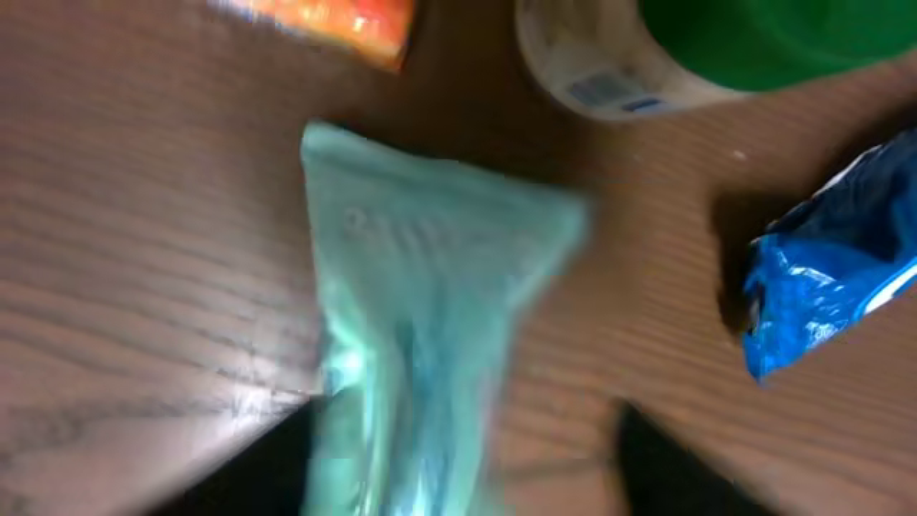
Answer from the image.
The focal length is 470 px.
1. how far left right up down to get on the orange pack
Shift 2.6 cm to the left and 7.4 cm up.
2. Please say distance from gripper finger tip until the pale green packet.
It's 7.2 cm.
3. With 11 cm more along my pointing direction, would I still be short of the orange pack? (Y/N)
N.
